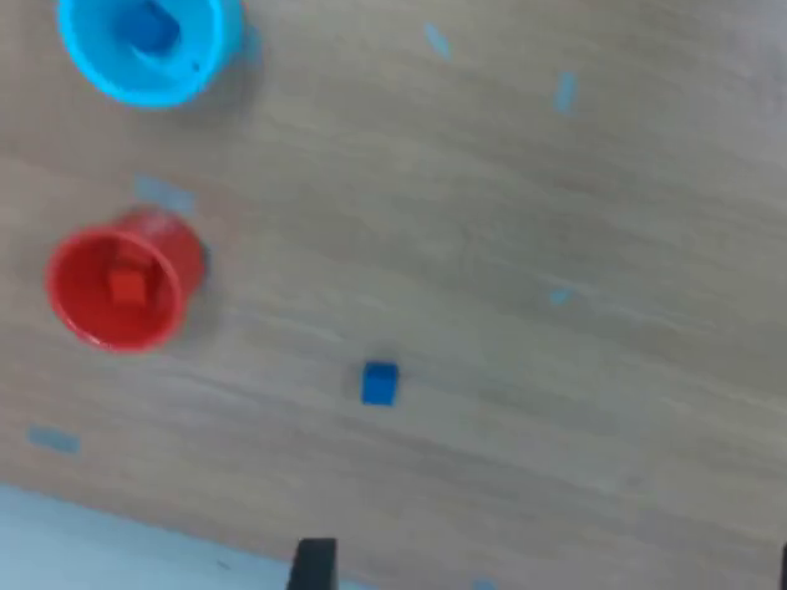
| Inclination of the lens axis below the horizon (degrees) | 66 |
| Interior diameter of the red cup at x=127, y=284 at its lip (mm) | 86 |
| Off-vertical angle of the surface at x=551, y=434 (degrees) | 90 |
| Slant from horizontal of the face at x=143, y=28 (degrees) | 3 |
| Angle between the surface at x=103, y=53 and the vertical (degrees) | 3 |
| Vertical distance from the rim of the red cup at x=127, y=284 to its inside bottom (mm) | 66 |
